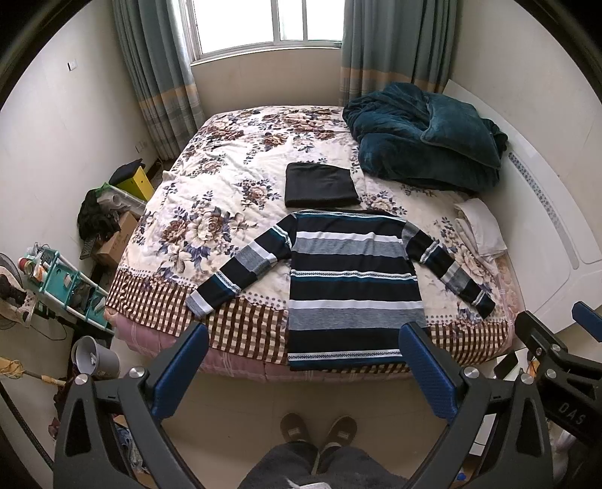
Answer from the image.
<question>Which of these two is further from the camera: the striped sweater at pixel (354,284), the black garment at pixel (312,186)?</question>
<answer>It's the black garment.</answer>
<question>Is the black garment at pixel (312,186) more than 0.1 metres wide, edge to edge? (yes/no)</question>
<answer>Yes</answer>
